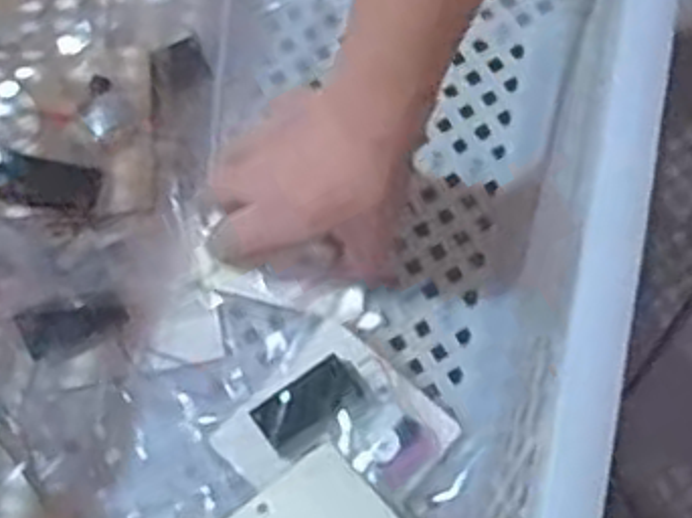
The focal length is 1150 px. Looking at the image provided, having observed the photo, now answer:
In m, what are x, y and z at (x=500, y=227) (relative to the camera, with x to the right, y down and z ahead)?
(0.091, -0.018, 0.678)

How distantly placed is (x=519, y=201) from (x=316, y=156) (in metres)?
0.184

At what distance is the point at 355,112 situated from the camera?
0.518m

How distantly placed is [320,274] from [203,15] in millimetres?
187

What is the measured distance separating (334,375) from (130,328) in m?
0.120

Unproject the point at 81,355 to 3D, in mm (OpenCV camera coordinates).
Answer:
(-149, 54, 651)

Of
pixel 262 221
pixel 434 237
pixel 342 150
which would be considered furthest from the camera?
pixel 434 237

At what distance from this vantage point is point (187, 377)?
648 millimetres

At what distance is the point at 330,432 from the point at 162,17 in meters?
0.285

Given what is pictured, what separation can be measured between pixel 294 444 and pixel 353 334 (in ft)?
0.233

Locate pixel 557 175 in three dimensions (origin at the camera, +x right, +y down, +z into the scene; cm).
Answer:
(12.6, -5.0, 68.9)

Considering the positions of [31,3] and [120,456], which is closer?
[120,456]

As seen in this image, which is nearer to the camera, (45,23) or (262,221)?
(262,221)

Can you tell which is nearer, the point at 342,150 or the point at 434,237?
the point at 342,150

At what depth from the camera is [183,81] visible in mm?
700

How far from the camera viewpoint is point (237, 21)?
72.7cm

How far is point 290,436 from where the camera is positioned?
61.4 cm

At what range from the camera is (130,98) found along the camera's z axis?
686 millimetres

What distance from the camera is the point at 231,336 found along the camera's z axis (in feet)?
2.154

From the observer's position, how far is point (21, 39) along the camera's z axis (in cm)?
70.5

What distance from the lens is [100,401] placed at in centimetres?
64.3

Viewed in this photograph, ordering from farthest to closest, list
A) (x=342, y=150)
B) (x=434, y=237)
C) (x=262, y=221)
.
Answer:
(x=434, y=237) > (x=262, y=221) > (x=342, y=150)

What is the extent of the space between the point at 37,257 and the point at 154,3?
17.5cm
